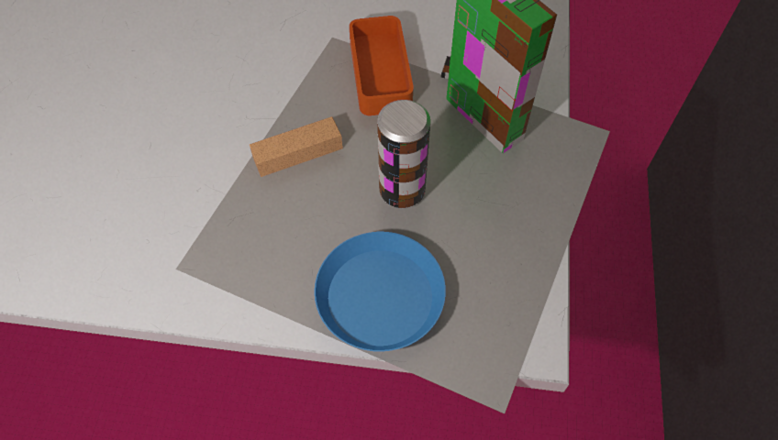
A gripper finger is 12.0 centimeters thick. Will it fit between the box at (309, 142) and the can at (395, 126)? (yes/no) No.
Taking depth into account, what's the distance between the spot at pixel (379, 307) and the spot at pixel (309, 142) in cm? 21.2 centimeters.
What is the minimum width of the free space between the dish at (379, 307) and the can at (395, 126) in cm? 4.2 centimeters.
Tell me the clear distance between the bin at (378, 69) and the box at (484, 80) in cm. 4.2 centimeters.
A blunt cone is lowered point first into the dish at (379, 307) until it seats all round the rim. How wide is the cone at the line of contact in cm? 13.3 centimeters.
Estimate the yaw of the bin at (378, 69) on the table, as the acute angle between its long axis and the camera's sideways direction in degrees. 82 deg.
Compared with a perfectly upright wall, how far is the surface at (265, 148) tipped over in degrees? 90 deg.
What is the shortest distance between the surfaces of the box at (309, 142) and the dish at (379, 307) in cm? 12.7 centimeters.
